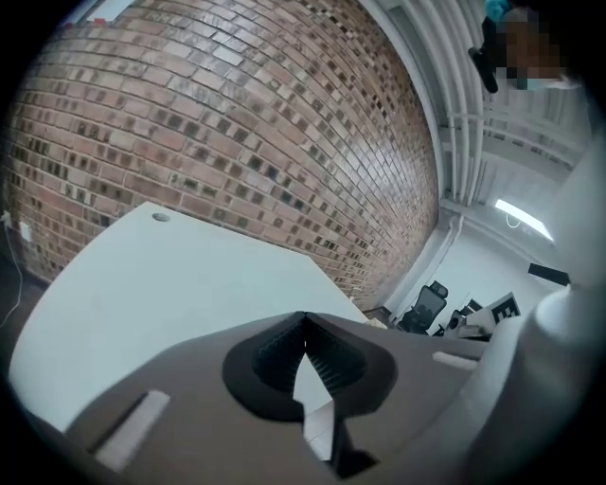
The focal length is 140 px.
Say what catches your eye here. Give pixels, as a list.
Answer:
- table [143, 276]

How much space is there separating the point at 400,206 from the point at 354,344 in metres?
1.482

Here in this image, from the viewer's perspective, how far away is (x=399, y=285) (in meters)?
2.707

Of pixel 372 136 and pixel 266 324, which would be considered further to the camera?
pixel 372 136

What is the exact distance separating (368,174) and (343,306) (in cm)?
77.6

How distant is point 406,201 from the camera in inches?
47.94

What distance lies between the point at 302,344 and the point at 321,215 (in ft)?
2.345

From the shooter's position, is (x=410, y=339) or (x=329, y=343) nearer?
(x=410, y=339)

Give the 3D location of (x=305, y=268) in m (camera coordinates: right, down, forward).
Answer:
(0.016, 0.121, 0.646)

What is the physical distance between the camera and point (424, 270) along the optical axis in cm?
245.0

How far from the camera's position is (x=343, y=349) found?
0.216 feet

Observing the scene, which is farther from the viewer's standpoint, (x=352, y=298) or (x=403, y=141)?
(x=352, y=298)

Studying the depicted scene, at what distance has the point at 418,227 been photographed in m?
1.758

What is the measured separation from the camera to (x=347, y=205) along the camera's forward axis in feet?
2.724

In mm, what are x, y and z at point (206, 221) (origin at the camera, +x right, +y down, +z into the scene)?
(-373, -82, 500)

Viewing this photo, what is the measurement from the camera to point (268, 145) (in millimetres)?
482

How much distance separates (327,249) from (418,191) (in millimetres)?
1355

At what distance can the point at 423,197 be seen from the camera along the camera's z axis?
1.440 m
